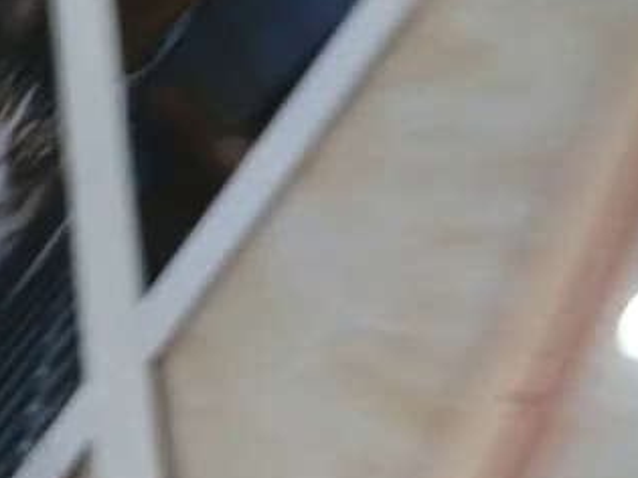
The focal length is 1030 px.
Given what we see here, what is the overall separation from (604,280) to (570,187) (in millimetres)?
29

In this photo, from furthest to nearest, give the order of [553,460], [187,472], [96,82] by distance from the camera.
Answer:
[96,82] → [187,472] → [553,460]

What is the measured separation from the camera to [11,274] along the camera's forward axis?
374mm

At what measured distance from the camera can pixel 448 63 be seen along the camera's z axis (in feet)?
1.06

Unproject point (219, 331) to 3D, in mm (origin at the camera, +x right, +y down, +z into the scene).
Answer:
(-32, 30, 333)

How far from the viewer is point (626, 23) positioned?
11.78 inches

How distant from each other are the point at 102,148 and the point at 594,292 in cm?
18.3

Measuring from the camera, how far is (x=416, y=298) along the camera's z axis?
30.7 cm

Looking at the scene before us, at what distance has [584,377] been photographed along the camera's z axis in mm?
279

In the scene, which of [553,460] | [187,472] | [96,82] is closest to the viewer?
[553,460]

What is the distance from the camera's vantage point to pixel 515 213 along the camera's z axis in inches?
11.81

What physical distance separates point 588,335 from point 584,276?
17mm

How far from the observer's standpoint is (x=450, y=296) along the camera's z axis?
302 mm

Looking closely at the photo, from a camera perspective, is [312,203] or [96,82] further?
[96,82]

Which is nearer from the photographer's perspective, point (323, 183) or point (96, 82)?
point (323, 183)

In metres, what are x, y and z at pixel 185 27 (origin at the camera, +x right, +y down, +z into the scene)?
(-0.048, -0.077, 0.367)

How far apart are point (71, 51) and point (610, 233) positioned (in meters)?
0.22

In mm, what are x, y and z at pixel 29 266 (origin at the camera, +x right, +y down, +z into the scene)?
(-106, 10, 371)

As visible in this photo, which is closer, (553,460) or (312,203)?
(553,460)

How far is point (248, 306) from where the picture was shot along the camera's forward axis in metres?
0.33

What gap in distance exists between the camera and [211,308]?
33.6 cm

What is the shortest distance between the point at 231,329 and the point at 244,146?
0.06 metres

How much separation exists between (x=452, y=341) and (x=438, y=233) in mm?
33
